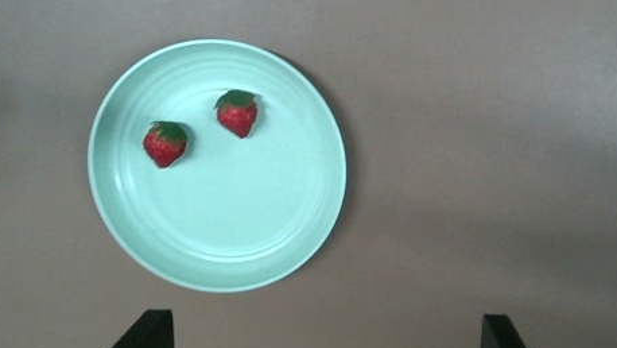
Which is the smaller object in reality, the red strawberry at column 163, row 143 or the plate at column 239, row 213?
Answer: the red strawberry
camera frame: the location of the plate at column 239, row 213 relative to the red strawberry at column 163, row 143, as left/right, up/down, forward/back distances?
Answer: 2.0 inches right, 2.2 inches down, 1.2 inches forward
